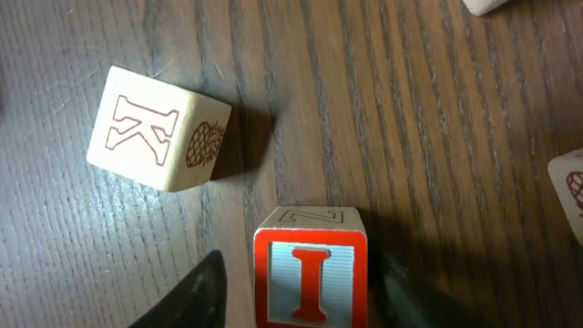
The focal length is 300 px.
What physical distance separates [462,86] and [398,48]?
2.4cm

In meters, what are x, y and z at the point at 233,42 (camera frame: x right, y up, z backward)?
(-0.020, 0.044, -0.109)

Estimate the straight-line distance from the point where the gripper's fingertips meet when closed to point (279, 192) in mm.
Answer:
28

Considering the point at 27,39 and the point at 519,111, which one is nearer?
the point at 519,111

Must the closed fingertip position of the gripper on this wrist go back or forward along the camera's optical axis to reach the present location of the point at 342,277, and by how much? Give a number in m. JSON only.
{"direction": "back", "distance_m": 0.019}

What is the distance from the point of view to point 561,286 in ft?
0.31

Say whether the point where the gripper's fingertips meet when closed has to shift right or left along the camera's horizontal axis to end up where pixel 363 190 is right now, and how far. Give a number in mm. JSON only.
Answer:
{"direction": "right", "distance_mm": 27}

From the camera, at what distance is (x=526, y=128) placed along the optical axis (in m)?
0.09

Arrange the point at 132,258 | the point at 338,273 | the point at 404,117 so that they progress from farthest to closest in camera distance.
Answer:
the point at 132,258 → the point at 404,117 → the point at 338,273

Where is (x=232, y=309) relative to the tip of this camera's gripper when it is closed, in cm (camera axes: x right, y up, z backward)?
(-2.1, -2.2, -1.9)

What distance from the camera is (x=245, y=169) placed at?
0.11m

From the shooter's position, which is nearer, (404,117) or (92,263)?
(404,117)

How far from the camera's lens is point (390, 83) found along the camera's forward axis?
0.10m

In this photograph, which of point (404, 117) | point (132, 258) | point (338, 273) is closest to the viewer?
point (338, 273)

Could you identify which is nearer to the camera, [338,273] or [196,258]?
[338,273]

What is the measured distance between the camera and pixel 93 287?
124 mm

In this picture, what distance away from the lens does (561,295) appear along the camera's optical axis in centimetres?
9.5

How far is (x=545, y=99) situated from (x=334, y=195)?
73 mm

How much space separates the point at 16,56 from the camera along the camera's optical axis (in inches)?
4.92

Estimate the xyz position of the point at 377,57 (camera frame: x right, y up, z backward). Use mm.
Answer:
(30, 36, -100)

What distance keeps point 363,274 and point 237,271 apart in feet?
0.18

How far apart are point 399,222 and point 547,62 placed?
68 mm

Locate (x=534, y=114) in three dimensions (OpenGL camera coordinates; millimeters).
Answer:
(79, 15, -94)

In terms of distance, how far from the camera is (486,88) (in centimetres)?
9.5

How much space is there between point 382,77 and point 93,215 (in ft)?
0.41

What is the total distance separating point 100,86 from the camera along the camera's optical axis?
0.390 ft
